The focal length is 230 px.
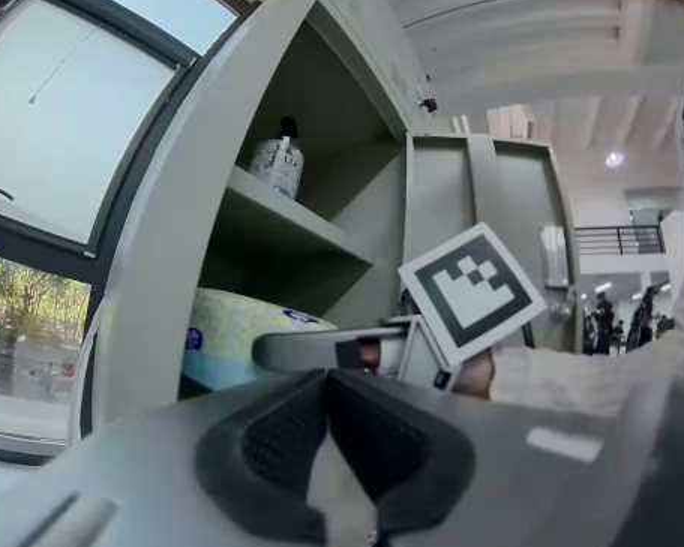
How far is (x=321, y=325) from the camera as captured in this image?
0.18 metres

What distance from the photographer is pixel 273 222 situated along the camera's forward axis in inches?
8.62

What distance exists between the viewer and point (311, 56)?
208mm

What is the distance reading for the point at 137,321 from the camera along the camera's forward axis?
0.209 feet

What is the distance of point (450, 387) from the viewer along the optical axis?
0.12 m

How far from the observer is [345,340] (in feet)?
0.45

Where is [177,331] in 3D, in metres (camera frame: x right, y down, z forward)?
(-0.065, 0.025, 0.077)

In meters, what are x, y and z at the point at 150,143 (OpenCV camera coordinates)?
(-0.605, -0.414, 0.507)

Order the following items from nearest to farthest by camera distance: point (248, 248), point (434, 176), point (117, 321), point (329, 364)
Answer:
point (117, 321), point (329, 364), point (434, 176), point (248, 248)

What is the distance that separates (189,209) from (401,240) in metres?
0.29

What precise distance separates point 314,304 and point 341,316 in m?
0.06

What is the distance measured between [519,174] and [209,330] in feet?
1.49

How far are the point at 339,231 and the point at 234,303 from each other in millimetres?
146

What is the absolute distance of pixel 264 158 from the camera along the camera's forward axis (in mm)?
245

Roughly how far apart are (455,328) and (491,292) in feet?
0.10

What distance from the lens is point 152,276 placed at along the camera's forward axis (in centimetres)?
6.8

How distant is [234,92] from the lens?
90 mm

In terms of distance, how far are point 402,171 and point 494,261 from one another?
0.27 m

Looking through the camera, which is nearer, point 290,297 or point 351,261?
point 351,261

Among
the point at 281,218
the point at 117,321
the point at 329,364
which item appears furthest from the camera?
the point at 281,218

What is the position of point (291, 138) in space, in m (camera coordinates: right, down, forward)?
(-0.065, -0.181, 0.267)

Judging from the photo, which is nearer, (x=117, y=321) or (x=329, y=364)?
(x=117, y=321)

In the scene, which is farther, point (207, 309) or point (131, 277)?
point (207, 309)
